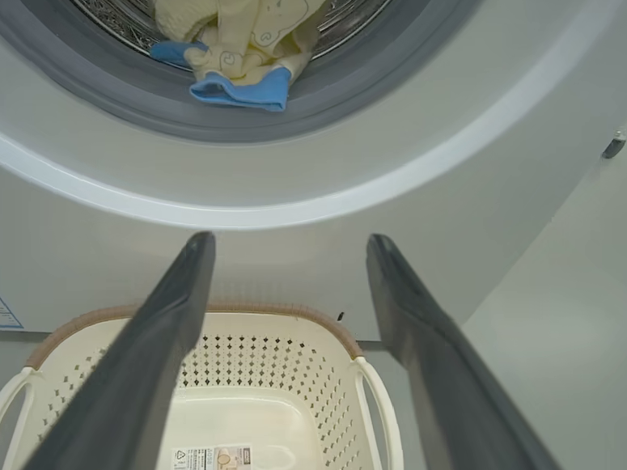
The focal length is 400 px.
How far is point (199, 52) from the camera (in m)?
0.311
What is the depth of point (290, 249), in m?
0.353
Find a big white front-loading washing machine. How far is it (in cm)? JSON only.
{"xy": [32, 158], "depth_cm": 29.1}
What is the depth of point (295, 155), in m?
0.305
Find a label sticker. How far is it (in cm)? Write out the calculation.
Position in the image: (205, 467)
Endpoints: (172, 467), (251, 467)
Apparent size = 251 − 172 = 79 px
Actual size ≈ 7.7 cm
Distance from the camera = focal length × actual size / apparent size = 400 × 7.7 / 79 = 39.0 cm
